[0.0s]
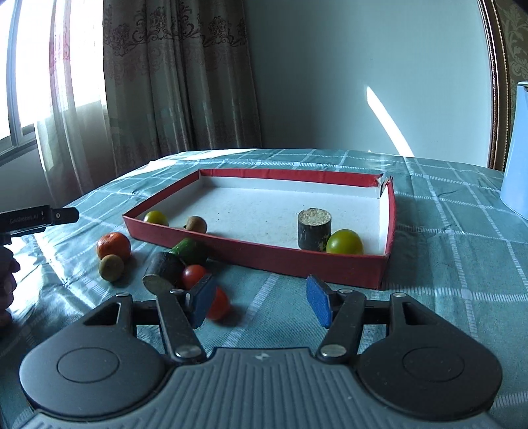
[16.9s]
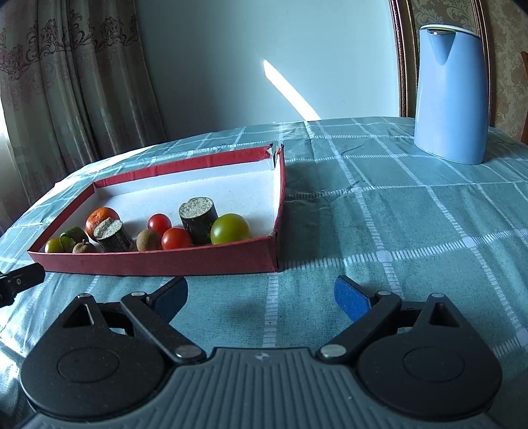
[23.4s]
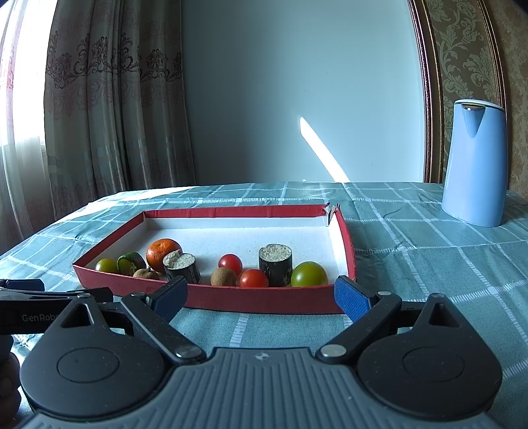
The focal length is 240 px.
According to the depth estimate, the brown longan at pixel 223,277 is 23.5 centimetres from the camera.
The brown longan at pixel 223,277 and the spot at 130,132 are 105.0 centimetres apart.
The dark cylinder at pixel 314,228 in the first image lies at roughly 23.1 centimetres from the camera.
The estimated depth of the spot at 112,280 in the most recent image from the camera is 22.4 centimetres.
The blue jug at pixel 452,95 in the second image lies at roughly 26.2 centimetres from the camera.
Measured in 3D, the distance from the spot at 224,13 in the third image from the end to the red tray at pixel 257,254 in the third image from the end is 141.7 centimetres.
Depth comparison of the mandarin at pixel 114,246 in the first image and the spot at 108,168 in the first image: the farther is the spot at 108,168 in the first image.
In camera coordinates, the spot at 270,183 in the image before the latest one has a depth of 30.7 centimetres.
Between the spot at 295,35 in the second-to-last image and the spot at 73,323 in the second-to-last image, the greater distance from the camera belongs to the spot at 295,35 in the second-to-last image.
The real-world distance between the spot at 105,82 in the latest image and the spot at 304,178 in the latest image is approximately 103.1 centimetres.
